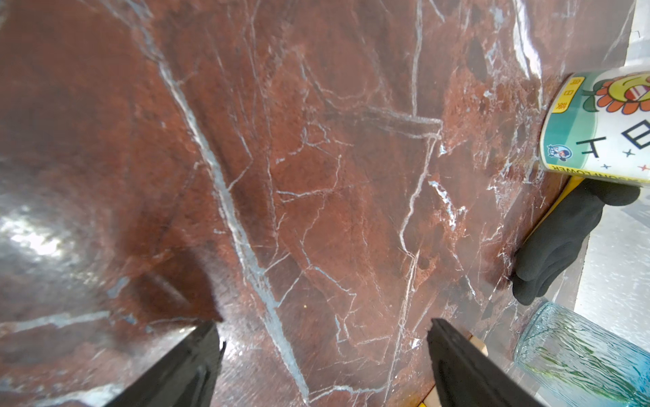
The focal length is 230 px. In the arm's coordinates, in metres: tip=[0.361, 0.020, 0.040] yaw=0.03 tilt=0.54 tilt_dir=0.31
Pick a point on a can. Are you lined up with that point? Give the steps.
Can: pixel (581, 149)
Going straight down, the gripper lands at: (296, 290)
Gap right in the image ≈ 0.234 m
Gap up in the image ≈ 0.057 m
Image right, in the arm's axes = (cos(yaw), sin(yaw)) = (cos(0.03), sin(0.03)) = (1.000, 0.030)
Image up, in the arm's axes = (-sin(yaw), cos(yaw)) = (-0.030, 1.000)
Move = gap right · image right + gap up · image up = 0.234 · (1.000, 0.030) + 0.057 · (-0.030, 1.000) = (0.232, 0.064) m
Target = tip + move = (0.361, 0.020) + (0.232, 0.064) = (0.593, 0.084) m
Length of the move = √(0.232² + 0.064²) = 0.241 m
Lined up (within 0.02 m)? 0.241 ≥ 0.02, so no
